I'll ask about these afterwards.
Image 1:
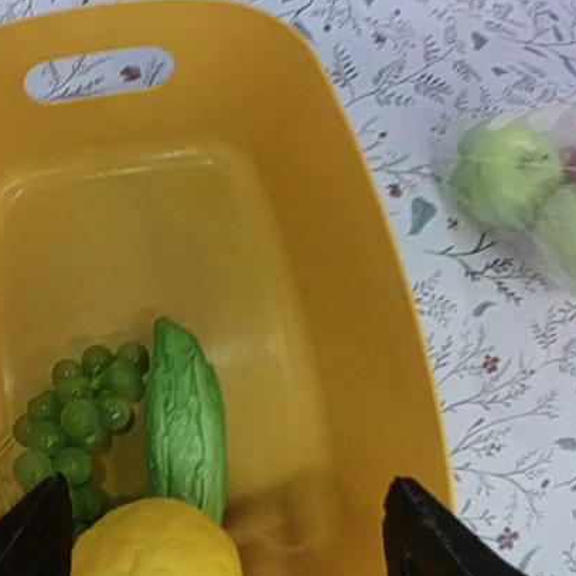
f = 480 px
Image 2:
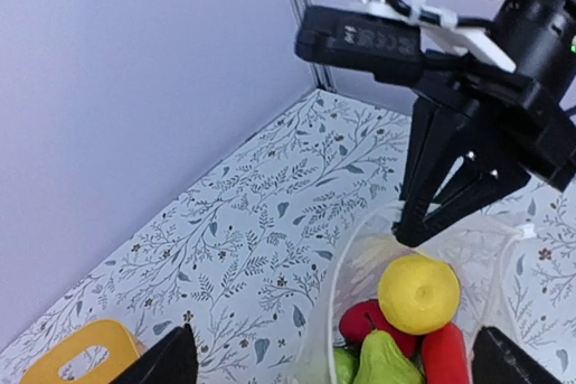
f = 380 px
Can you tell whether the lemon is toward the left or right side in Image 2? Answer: Right.
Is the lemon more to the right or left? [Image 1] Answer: Left.
